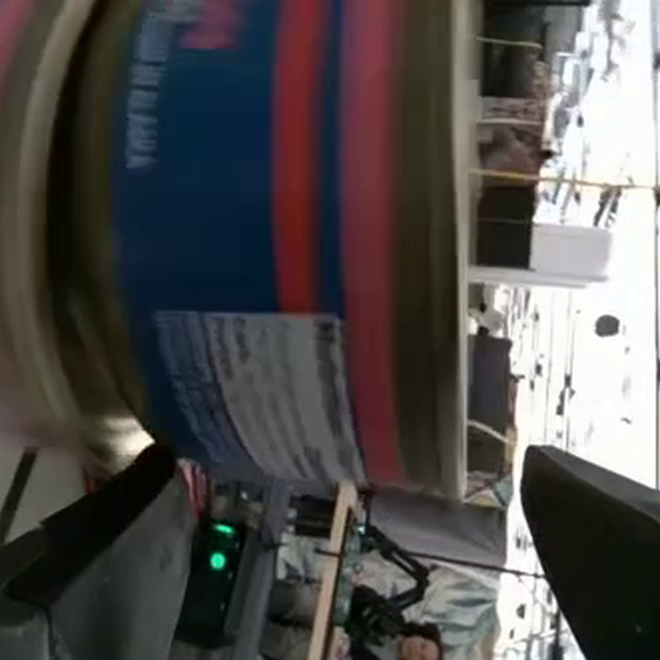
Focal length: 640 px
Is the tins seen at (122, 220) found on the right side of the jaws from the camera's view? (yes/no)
No.
